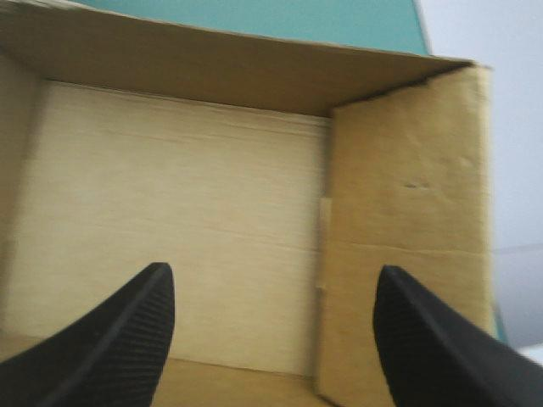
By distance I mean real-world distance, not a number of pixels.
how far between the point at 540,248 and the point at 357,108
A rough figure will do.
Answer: 39 centimeters
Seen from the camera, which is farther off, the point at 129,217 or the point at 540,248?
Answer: the point at 540,248
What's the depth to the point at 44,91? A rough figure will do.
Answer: 32 centimeters
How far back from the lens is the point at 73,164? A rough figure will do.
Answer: 31 centimeters
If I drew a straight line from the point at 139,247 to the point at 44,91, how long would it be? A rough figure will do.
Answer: 14 centimeters
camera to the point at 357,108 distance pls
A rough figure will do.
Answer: 27 centimeters
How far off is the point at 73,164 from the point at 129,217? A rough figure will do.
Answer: 6 centimeters
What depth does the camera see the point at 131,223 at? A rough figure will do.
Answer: 30 centimeters
